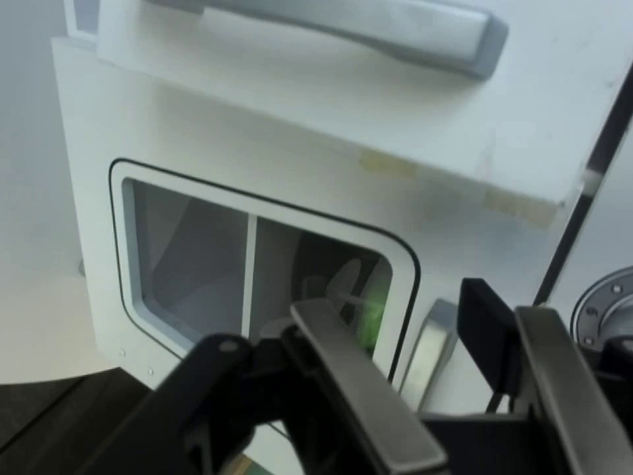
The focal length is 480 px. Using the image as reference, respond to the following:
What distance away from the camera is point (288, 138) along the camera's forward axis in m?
0.219

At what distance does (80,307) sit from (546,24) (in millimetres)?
422

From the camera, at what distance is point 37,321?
1.304ft

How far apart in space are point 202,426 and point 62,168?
12.35 inches

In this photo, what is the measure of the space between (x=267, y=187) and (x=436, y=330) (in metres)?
0.104

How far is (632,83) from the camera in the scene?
0.147m

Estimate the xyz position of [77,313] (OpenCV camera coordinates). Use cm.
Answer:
(-21.4, 6.8, 42.9)

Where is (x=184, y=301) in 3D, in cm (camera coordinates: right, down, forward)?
(-9.3, 4.5, 33.9)

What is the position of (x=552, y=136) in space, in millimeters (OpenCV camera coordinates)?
(60, -26, 124)

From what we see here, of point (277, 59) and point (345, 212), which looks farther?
point (345, 212)

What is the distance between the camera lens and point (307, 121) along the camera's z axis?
6.21 inches

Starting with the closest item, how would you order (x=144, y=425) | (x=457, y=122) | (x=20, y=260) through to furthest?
(x=144, y=425) < (x=457, y=122) < (x=20, y=260)

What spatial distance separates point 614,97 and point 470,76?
3.4 cm

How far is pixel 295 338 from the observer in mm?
120

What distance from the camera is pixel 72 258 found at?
1.299ft

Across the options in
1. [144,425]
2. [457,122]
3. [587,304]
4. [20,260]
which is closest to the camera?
[144,425]

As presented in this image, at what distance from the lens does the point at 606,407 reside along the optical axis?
0.090 meters

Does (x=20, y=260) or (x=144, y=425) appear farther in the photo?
(x=20, y=260)

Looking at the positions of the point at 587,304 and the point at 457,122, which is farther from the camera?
the point at 587,304

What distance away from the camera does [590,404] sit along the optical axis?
9.1cm

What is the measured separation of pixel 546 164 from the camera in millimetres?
126

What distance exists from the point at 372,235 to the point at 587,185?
8.5cm

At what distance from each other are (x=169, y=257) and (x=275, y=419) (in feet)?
0.765
